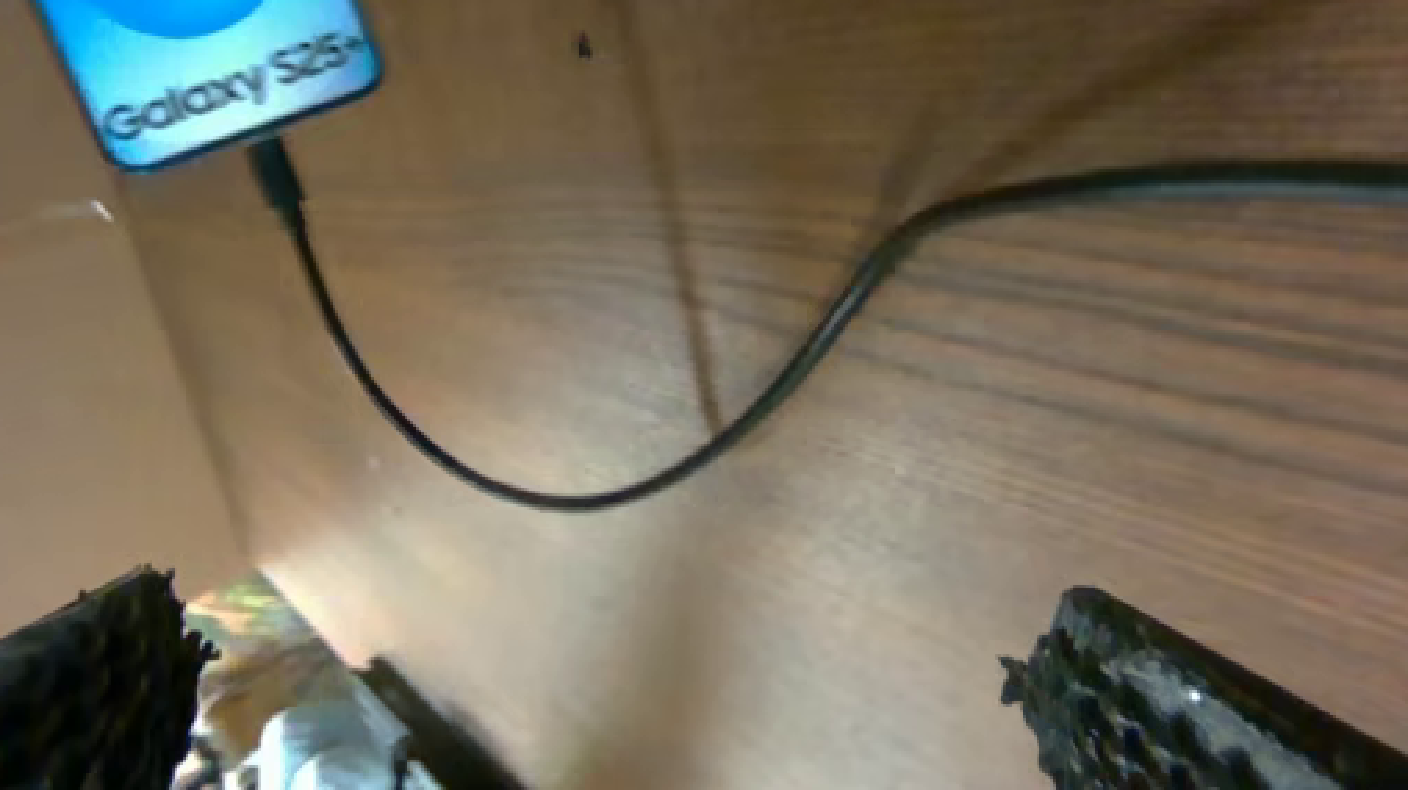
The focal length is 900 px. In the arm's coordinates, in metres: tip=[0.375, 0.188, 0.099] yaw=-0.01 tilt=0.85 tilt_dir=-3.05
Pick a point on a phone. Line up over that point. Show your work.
Phone: pixel (206, 76)
Spot straight below the gripper: (1079, 301)
Error right in the image ≈ -0.177 m
Error up in the image ≈ 0.018 m
Image right, in the arm's axes = (cos(yaw), sin(yaw)) = (cos(-0.01), sin(-0.01)) = (1.000, -0.010)
Image up, in the arm's axes = (-sin(yaw), cos(yaw)) = (0.010, 1.000)
Move = error right · image right + error up · image up = -0.177 · (1.000, -0.010) + 0.018 · (0.010, 1.000) = (-0.177, 0.020) m
Target = tip + move = (0.375, 0.188) + (-0.177, 0.020) = (0.198, 0.208) m
Distance to move = √((-0.177)² + 0.020²) = 0.178 m
Lined up before moving (within 0.02 m)? 0.178 ≥ 0.02, so no
